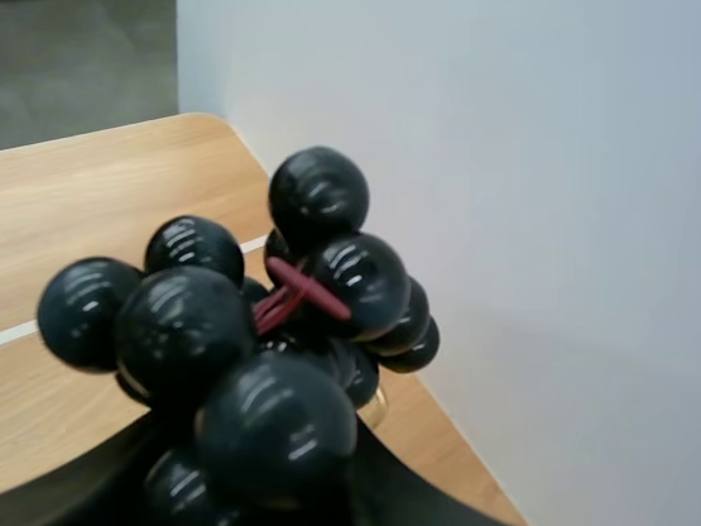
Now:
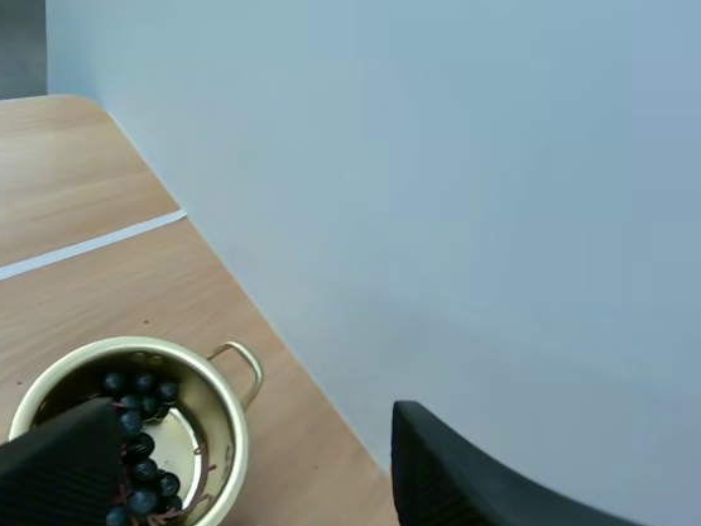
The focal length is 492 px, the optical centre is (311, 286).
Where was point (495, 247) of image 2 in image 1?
[685, 265]
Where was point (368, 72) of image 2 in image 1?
[514, 62]
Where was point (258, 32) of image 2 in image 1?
[383, 30]
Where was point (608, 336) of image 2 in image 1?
out of view
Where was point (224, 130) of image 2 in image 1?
[345, 138]
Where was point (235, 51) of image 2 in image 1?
[358, 53]
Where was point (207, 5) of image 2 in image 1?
[329, 8]
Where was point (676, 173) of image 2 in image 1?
out of view
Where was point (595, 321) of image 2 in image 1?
out of view
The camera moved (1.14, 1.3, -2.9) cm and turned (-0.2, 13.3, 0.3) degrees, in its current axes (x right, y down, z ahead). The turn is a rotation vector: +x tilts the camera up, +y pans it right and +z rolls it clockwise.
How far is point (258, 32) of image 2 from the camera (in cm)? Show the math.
In image 1: (383, 30)
Lens distortion: small
Corrected for the turn = (383, 30) rotated by (0.2, -13.3, -0.3) degrees = (267, 29)
Parallax in x = 267 - 258 = 9 px, too small to triangulate
Estimated depth ~ 40.1 cm
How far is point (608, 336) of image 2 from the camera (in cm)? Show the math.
In image 1: out of view, so can't triangulate
Estimated depth ~ 29.3 cm
